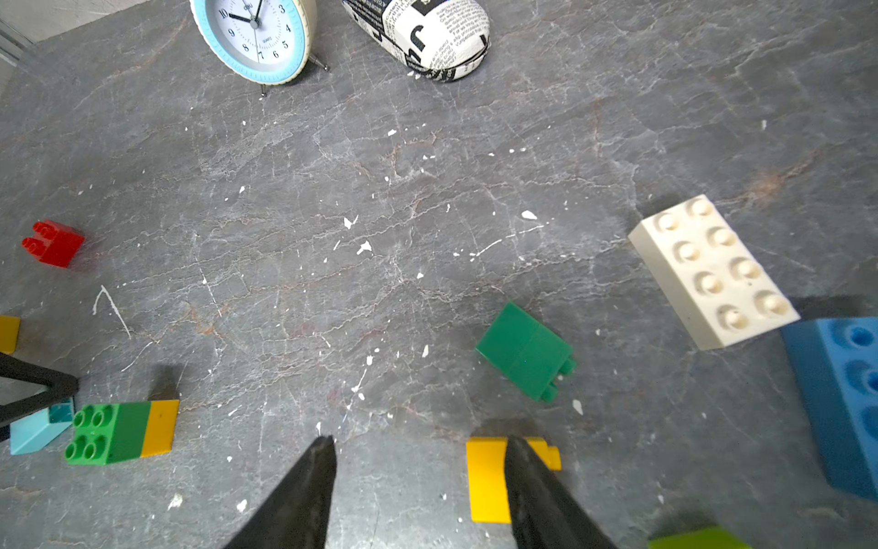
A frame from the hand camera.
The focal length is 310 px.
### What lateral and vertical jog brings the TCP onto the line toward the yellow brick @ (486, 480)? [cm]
right 3.0 and down 5.9

